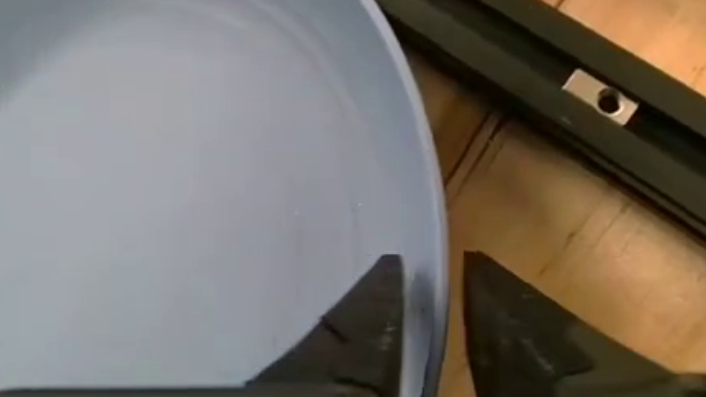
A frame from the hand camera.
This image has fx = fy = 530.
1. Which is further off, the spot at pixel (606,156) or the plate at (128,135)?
The plate at (128,135) is further.
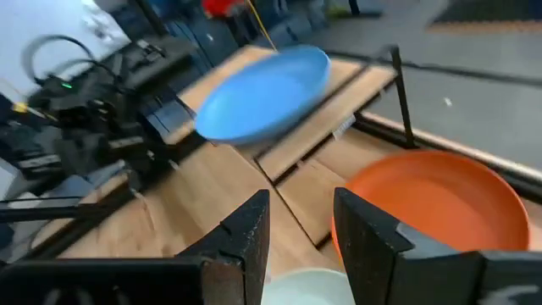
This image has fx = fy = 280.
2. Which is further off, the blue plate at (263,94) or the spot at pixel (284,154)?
The blue plate at (263,94) is further.
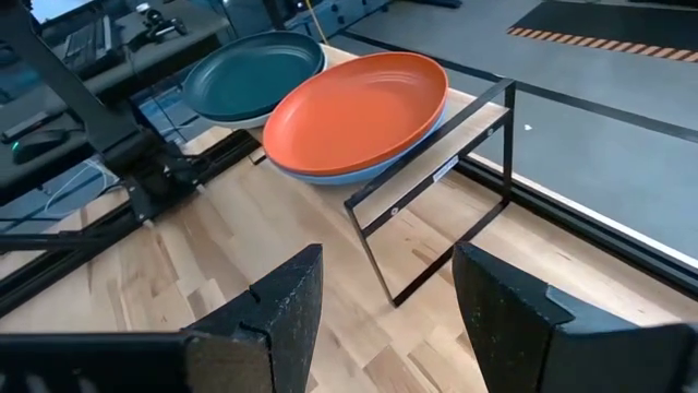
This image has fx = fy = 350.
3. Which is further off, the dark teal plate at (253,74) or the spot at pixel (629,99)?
The spot at pixel (629,99) is further.
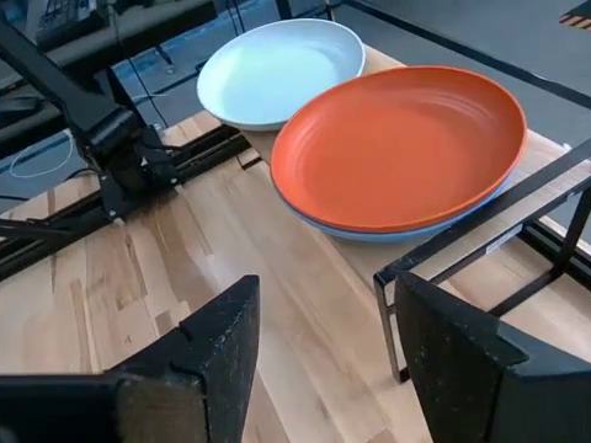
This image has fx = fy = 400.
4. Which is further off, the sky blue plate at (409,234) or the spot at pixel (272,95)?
The spot at pixel (272,95) is further.
